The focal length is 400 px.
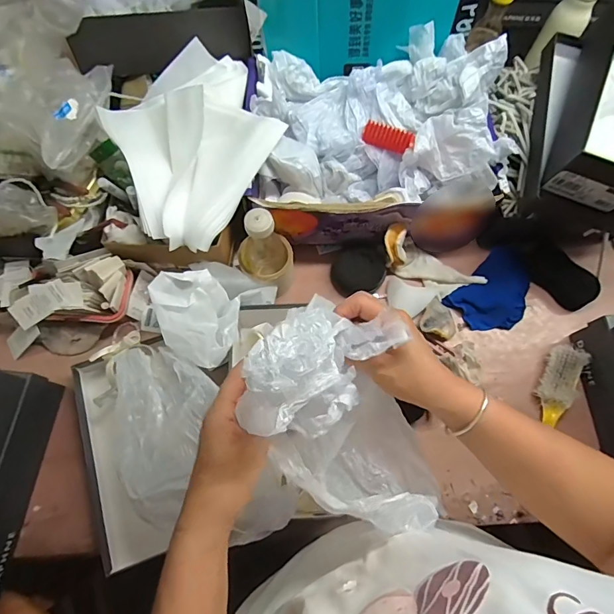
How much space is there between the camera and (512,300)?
0.686 meters

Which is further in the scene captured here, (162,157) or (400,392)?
(162,157)

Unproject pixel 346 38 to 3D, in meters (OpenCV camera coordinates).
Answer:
(0.064, -0.439, 0.657)

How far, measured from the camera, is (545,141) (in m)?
0.593

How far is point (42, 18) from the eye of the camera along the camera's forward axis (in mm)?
567

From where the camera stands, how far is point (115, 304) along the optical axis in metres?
0.626

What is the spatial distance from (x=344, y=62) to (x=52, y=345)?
68.7cm

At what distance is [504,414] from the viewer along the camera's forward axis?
13.85 inches

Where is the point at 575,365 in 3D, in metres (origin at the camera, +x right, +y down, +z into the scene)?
(0.415, 0.090, 0.620)

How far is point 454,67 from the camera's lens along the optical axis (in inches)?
25.22

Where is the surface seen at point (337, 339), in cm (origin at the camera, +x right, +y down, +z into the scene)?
(2.8, 2.9, 36.0)

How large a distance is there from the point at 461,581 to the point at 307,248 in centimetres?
57.2

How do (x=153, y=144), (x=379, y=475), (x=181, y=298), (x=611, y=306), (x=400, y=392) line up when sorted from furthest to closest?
(x=611, y=306), (x=153, y=144), (x=181, y=298), (x=379, y=475), (x=400, y=392)

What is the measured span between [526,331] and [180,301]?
0.561 meters

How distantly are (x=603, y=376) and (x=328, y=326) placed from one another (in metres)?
0.521

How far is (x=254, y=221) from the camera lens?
54.7 centimetres

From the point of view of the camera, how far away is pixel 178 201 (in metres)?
0.612

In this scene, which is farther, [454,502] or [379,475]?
[454,502]

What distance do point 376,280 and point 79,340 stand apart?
1.660ft

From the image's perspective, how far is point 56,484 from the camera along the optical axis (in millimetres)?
598

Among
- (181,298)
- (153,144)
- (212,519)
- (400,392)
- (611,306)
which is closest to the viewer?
(212,519)

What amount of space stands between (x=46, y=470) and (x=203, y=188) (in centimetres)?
48.6

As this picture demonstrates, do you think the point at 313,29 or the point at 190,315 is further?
the point at 313,29
